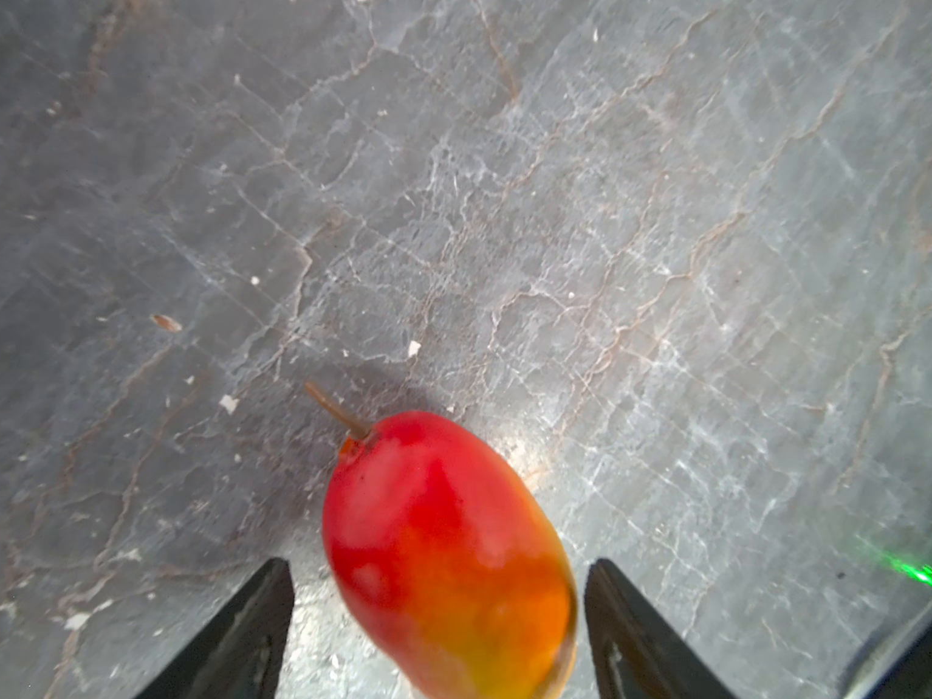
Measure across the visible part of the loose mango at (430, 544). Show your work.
Physical size ≈ 4.6 cm
Opposite edges: (348, 609), (518, 476)
Size in pixels = √((518 - 348)² + (609 - 476)²) = 216 px
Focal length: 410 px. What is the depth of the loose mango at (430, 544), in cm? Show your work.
Distance = focal length × physical size / size in pixels = 410 × 4.6 / 216 = 8.7 cm
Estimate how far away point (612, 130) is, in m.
0.133
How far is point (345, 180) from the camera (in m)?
0.115
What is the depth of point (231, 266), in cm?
11.0
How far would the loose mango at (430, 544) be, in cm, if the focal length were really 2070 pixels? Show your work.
Distance = focal length × physical size / size in pixels = 2070 × 4.6 / 216 = 44.1 cm
